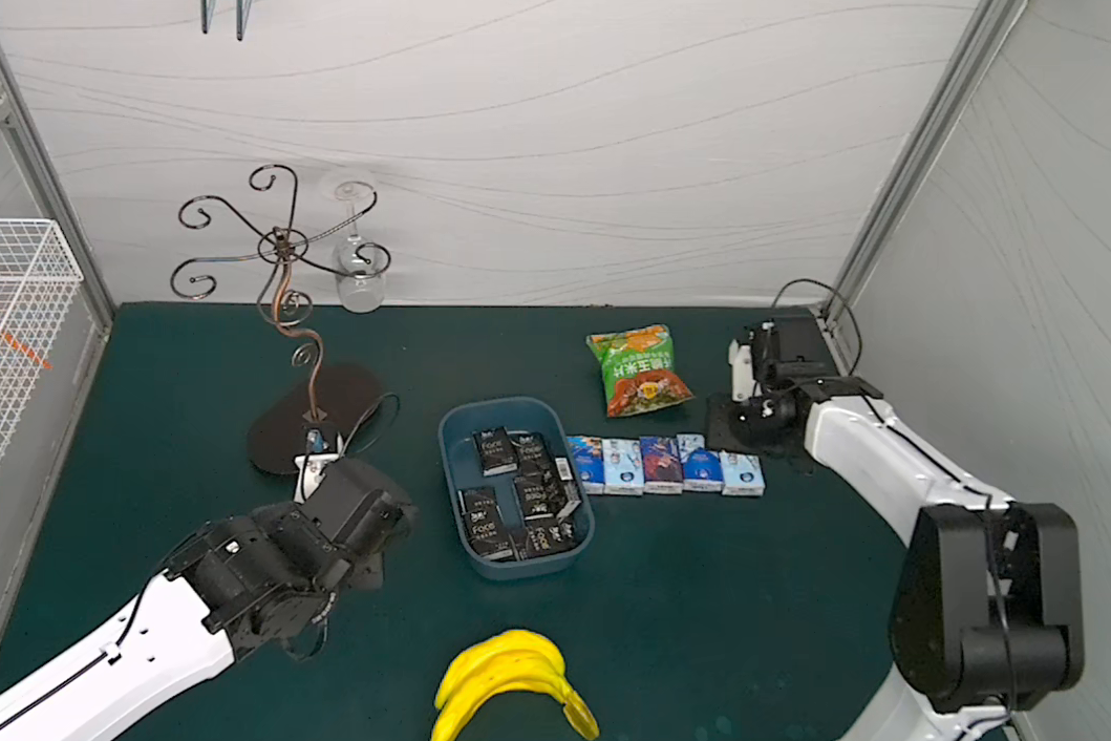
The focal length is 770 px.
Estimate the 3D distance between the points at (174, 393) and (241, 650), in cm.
69.5
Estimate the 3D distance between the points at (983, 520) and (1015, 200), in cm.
57.2
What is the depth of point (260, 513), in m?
0.572
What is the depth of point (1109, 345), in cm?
76.7
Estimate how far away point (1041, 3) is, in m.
0.859
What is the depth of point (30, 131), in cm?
99.6
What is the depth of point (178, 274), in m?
0.815
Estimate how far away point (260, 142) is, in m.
1.038
